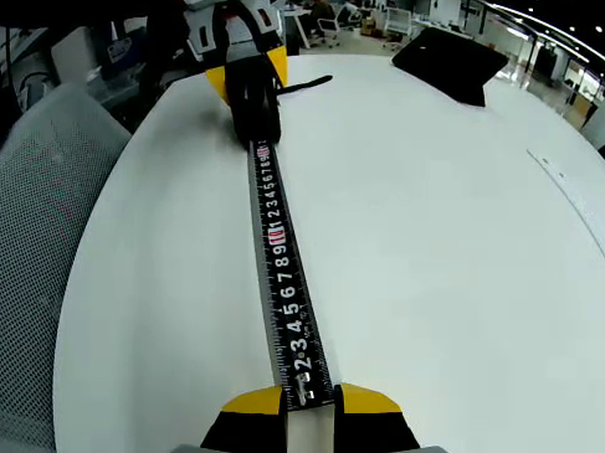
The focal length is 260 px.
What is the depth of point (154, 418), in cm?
11.4
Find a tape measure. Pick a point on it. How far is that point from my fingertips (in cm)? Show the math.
Where the fingertips would meet: at (319, 376), depth ≈ 12.5 cm
Tape measure: at (293, 338), depth ≈ 13.1 cm
Forward = object depth - fingertip depth = 13.1 - 12.5 = 0.6 cm
Right of the fingertips ≈ -1.3 cm
Down from the fingertips ≈ -2.0 cm
Distance = √(forward² + right² + down²) = √(0.6² + (-1.3)² + (-2.0)²) = 2.5 cm
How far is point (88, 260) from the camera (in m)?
0.17
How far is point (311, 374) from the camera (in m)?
0.12
